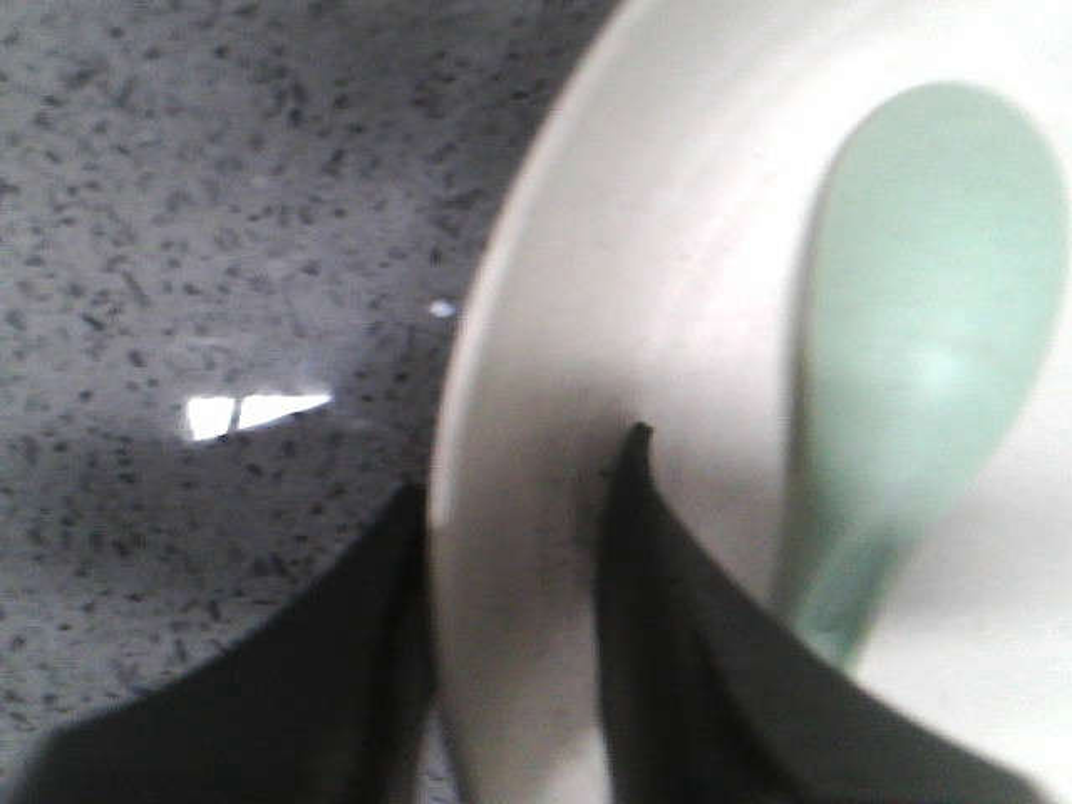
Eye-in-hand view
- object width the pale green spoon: 38mm
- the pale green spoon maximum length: 83mm
